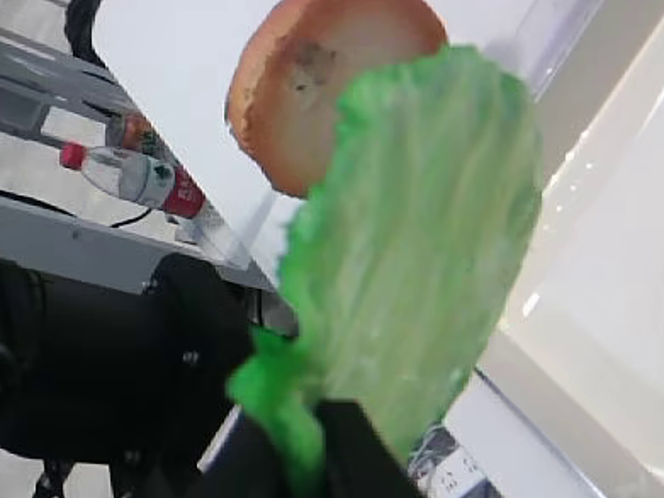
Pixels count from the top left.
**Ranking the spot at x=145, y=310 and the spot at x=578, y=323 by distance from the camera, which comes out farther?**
the spot at x=145, y=310

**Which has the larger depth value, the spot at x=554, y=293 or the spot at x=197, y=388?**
the spot at x=197, y=388

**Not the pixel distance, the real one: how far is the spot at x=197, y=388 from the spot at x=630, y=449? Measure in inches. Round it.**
10 inches

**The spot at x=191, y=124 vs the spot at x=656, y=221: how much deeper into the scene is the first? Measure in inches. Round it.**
10 inches

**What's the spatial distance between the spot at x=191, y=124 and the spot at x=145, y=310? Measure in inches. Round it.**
5 inches

